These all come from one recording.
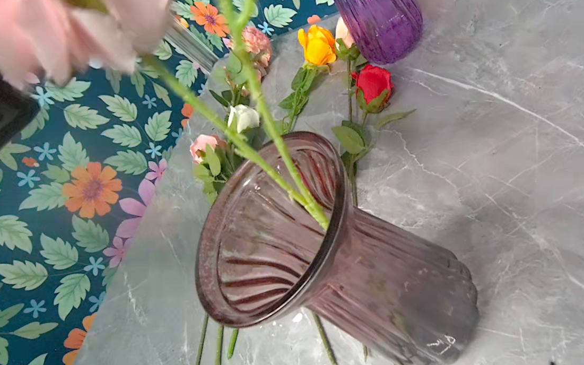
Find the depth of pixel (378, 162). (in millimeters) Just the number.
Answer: 449
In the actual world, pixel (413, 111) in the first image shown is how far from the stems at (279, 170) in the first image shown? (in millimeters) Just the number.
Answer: 295
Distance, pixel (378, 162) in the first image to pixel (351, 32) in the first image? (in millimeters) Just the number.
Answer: 192
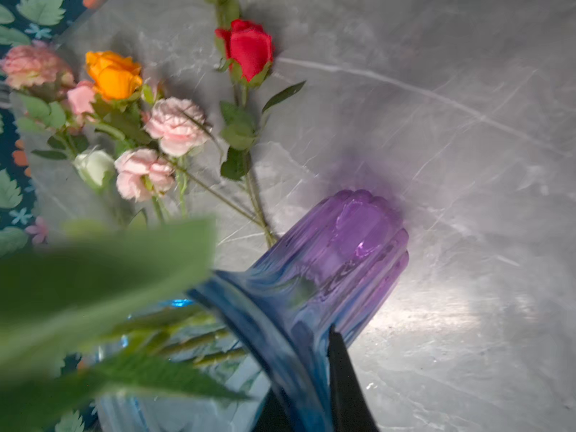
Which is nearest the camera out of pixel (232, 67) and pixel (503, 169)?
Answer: pixel (503, 169)
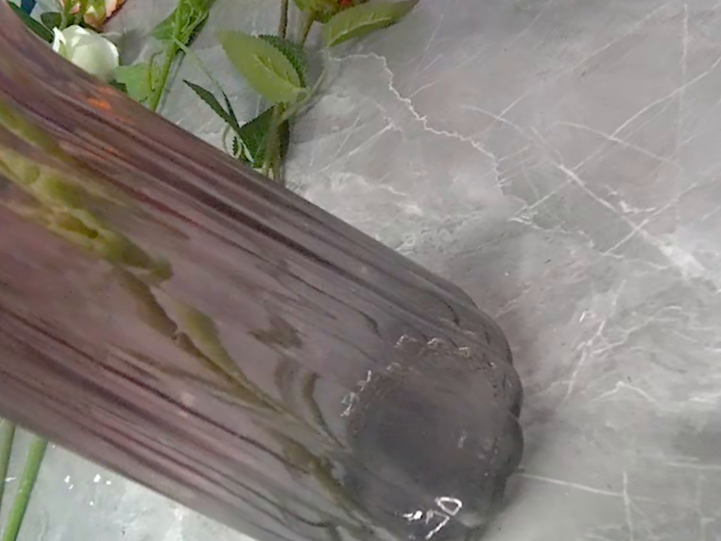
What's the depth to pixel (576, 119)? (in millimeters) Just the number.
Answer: 271
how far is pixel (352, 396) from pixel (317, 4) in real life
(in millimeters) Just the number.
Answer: 289
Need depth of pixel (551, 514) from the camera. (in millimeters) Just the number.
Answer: 204
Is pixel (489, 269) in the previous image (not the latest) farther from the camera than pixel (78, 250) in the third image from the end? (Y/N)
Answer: N
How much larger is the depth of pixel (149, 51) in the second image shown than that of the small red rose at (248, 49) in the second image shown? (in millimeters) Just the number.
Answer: 117
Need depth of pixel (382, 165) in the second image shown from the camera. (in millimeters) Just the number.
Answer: 248
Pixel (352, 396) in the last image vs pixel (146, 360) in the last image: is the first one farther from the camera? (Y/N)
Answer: Y
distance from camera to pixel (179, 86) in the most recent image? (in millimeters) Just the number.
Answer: 517
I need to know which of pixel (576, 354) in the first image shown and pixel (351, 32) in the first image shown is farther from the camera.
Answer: pixel (351, 32) in the first image shown
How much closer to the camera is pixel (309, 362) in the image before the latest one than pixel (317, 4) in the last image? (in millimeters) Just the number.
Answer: 321
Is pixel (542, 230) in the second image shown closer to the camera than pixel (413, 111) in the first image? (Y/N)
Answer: Y
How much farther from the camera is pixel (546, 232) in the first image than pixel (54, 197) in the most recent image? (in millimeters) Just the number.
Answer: 152
